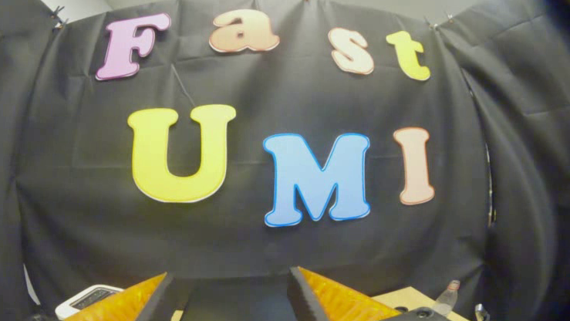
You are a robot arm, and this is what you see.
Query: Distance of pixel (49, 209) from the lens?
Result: 54.6 cm
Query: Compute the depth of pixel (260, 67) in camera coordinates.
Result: 77.6 cm
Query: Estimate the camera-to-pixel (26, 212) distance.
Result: 50.1 cm
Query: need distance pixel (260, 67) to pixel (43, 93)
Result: 86.1 cm
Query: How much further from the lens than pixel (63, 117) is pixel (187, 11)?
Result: 16.3 cm
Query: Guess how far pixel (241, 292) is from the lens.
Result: 52.9 cm
